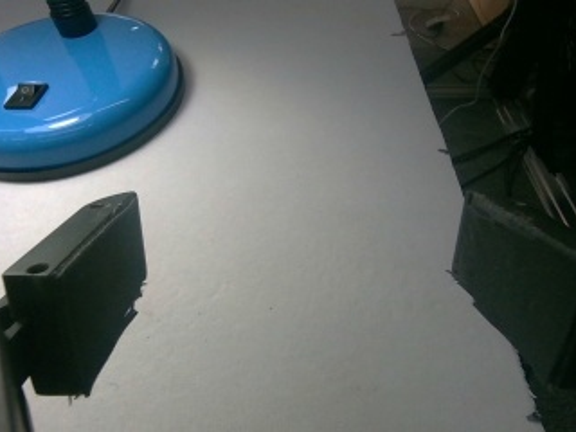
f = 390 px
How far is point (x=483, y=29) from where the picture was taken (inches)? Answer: 47.4
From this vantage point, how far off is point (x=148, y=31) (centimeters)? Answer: 24.3
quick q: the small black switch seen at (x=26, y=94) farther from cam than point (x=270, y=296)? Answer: Yes.
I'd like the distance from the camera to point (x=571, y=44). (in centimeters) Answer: 104.3
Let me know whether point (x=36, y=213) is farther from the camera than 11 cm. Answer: Yes.
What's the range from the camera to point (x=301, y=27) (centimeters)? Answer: 29.3
